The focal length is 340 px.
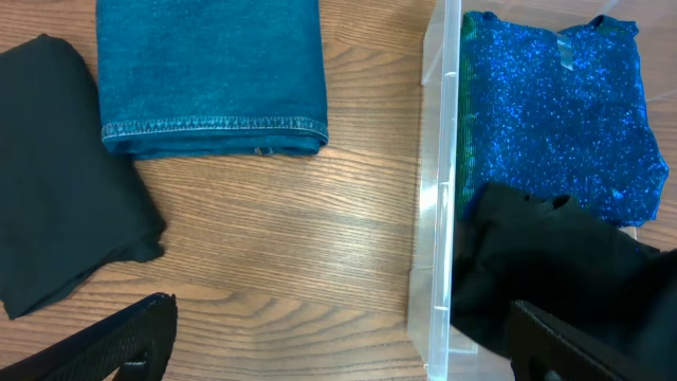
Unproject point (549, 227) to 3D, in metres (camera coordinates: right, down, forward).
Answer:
(0.191, 0.032, 0.311)

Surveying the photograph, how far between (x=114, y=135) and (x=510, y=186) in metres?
0.360

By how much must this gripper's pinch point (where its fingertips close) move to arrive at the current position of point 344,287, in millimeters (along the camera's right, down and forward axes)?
(5, 62, 248)

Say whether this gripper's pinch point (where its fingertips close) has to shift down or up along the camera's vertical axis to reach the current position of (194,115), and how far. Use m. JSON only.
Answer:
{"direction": "up", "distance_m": 0.101}

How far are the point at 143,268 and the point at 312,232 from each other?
0.170m

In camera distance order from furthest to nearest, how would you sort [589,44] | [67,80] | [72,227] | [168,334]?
1. [589,44]
2. [67,80]
3. [72,227]
4. [168,334]

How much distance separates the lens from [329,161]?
36.5 centimetres

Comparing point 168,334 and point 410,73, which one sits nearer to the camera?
point 168,334

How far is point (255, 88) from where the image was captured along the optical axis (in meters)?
0.314

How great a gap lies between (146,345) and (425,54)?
380 millimetres

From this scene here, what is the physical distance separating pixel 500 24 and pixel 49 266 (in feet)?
1.586

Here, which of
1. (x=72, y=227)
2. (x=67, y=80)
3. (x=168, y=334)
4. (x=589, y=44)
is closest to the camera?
(x=168, y=334)

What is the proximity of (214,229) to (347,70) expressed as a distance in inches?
8.79

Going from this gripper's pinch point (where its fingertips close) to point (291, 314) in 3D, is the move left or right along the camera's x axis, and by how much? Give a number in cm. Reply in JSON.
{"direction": "left", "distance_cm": 4.7}

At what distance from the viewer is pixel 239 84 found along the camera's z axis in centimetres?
31.3

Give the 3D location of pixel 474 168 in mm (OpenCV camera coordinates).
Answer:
(129, -22, 331)

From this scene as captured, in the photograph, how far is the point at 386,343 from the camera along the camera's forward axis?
33.6 centimetres

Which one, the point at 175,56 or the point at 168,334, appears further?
the point at 175,56

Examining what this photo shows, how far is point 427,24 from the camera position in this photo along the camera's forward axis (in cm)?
39.9

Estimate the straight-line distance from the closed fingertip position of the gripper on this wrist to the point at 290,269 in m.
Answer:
0.257

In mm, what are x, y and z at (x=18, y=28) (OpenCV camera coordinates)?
(-351, -178, 372)

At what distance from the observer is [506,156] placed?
1.078 feet

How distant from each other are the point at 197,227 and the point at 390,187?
20.2 centimetres

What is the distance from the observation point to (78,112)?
314 mm

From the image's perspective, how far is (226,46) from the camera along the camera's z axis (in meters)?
0.319

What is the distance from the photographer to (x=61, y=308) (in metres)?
0.326
